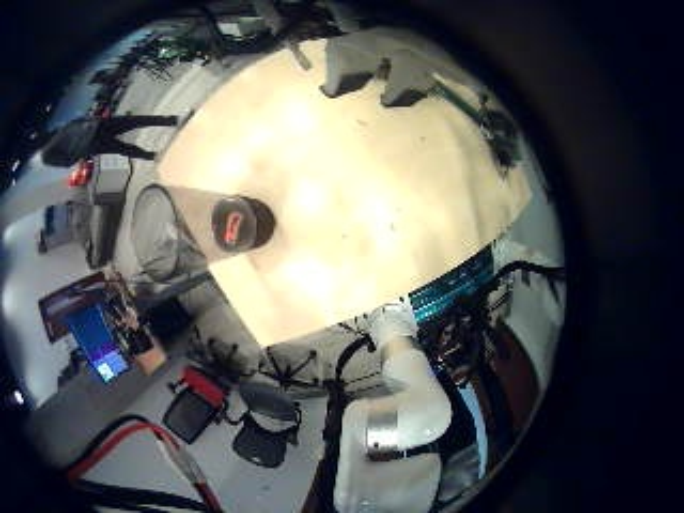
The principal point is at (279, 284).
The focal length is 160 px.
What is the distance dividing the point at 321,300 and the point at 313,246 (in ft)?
0.432

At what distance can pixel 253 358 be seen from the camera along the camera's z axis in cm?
167.6

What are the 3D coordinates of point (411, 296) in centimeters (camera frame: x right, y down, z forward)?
(35.1, 3.2, 34.7)

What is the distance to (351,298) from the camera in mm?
356

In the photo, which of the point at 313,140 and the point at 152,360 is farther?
the point at 152,360

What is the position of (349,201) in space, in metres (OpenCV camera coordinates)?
(0.144, -0.169, 0.289)

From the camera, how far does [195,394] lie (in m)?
1.456

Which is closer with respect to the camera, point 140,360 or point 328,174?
point 328,174

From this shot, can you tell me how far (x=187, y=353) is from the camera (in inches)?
80.32

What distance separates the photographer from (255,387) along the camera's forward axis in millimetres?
1005

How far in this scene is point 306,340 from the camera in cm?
135.9

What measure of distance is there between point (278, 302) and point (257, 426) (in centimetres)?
121.5

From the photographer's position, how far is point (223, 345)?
178.1 cm

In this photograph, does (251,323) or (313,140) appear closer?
(313,140)

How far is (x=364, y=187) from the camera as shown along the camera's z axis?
268 mm

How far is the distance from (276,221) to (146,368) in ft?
5.402

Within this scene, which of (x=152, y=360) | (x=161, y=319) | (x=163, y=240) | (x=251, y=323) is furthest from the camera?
(x=161, y=319)

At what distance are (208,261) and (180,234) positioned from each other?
0.077 meters

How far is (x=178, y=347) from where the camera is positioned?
6.458ft

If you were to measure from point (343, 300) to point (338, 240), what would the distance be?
0.462ft

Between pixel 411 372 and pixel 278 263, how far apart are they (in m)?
0.354

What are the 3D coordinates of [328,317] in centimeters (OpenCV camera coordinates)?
(12.5, 8.5, 39.3)

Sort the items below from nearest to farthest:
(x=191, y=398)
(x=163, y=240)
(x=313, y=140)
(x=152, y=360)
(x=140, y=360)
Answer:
(x=163, y=240), (x=313, y=140), (x=152, y=360), (x=140, y=360), (x=191, y=398)
